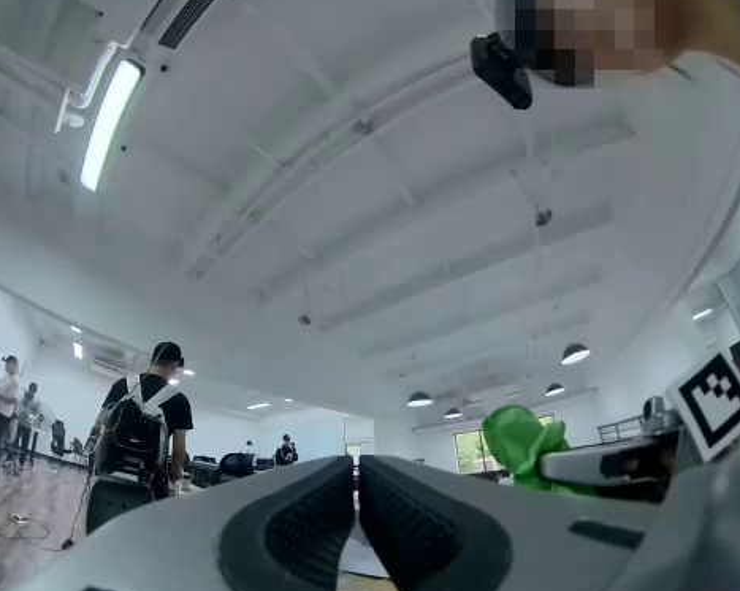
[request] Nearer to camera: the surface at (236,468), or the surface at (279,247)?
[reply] Looks like the surface at (236,468).
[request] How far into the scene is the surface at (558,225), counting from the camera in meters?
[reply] Approximately 2.90 m.
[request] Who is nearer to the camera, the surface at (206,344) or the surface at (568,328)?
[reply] The surface at (206,344) sits closer.
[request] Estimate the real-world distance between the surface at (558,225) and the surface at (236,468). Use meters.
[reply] It comes to 4.62 m.
